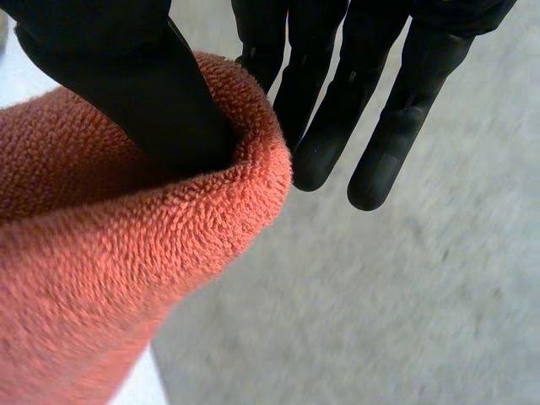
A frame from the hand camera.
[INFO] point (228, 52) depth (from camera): 0.69 m.
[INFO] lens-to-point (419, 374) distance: 0.59 m.
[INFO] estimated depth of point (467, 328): 0.59 m.
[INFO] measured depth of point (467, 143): 0.62 m.
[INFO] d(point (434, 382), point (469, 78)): 0.57 m.
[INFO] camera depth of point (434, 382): 0.59 m.
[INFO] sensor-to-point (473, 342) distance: 0.59 m.
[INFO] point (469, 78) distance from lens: 0.62 m.
